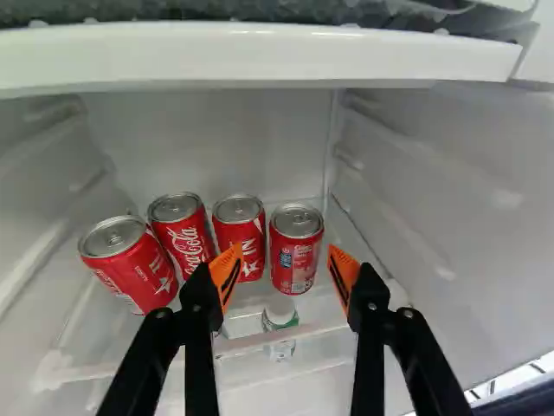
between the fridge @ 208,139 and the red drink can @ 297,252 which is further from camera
the fridge
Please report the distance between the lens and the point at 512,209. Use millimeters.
140 millimeters
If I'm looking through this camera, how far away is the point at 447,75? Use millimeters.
92 millimeters
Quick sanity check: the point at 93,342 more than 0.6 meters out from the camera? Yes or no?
no
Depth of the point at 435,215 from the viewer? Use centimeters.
20.1 centimeters
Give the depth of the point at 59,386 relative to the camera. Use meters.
0.184 meters
